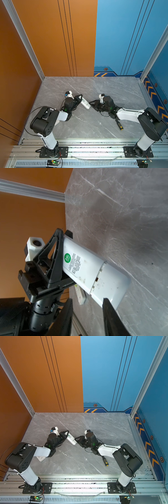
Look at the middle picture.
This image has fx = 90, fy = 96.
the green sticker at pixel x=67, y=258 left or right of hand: left
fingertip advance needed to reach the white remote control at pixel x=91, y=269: 4 centimetres
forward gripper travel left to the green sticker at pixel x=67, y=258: 7 centimetres
